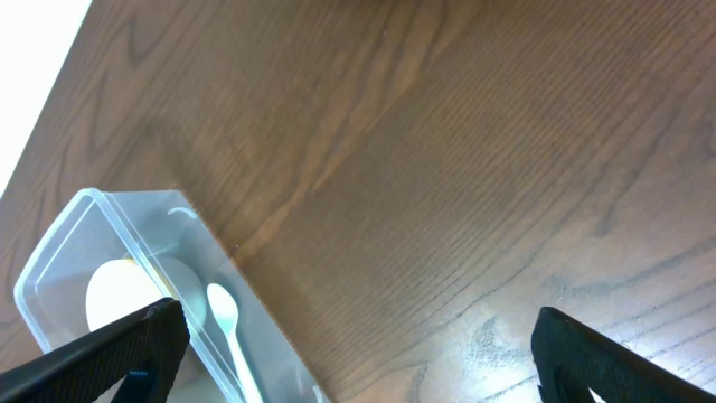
the container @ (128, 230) distance from fingertips (millimetres) = 278
sideways move to the spoon (millimetres) = 140 left
end effector to the spoon axial (millimetres) = 232
